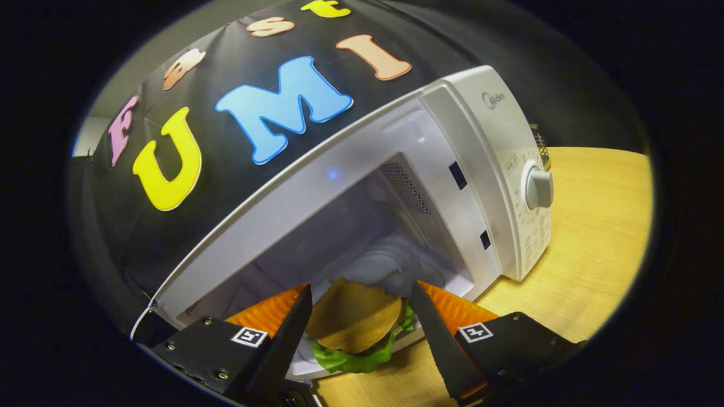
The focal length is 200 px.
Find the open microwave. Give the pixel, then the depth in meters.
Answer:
(454, 163), 0.133 meters

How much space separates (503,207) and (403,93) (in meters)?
0.577

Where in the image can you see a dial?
(538, 188)

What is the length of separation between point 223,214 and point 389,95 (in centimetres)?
62.3

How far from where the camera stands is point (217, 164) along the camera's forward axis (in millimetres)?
438

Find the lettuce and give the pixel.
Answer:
(356,359)

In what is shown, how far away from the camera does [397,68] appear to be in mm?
522

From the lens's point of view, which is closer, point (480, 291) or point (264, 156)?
point (480, 291)

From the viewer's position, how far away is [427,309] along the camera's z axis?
10.4cm

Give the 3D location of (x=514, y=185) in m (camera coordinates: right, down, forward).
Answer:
(0.113, -0.016, 0.118)

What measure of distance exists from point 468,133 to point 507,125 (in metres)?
0.041

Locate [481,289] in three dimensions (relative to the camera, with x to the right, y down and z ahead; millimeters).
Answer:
(138, 113, 181)

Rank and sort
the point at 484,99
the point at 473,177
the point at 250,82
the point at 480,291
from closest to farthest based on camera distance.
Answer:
the point at 484,99 < the point at 473,177 < the point at 480,291 < the point at 250,82

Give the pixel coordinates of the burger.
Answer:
[353, 317]

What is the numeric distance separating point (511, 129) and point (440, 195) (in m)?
0.085

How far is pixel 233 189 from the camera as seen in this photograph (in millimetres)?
458

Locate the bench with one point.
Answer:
(595, 237)

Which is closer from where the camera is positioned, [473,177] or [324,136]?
[473,177]

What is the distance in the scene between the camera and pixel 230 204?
1.502 feet

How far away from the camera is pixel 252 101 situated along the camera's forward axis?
1.446 ft

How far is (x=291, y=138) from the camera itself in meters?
0.488

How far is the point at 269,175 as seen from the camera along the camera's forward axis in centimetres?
48.4
